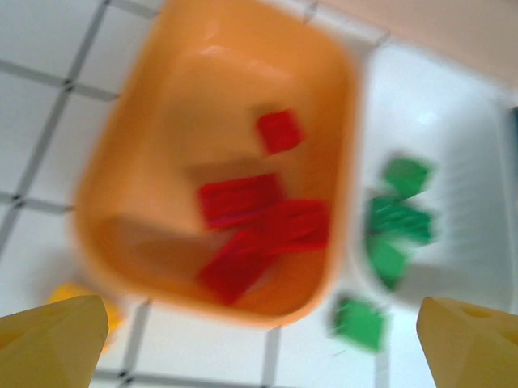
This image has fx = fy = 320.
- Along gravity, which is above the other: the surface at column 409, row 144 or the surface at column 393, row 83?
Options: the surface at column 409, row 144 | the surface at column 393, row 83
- the surface at column 393, row 83
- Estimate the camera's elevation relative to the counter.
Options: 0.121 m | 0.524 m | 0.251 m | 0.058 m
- 0.251 m
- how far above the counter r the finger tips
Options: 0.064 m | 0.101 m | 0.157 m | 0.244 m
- 0.157 m
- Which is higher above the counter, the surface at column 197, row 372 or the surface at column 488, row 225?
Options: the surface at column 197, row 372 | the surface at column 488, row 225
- the surface at column 488, row 225
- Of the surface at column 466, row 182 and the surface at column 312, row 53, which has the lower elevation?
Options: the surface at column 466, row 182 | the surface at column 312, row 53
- the surface at column 466, row 182
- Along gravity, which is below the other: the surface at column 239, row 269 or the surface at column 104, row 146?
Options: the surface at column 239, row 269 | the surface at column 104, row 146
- the surface at column 239, row 269
